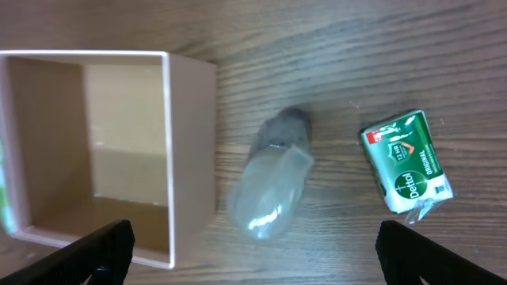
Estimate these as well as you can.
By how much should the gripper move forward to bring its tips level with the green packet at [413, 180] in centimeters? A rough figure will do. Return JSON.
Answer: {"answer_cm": 13}
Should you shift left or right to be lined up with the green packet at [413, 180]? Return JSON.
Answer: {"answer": "right"}
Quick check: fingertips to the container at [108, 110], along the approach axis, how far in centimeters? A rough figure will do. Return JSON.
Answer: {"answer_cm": 25}
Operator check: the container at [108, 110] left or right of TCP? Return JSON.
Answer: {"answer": "left"}
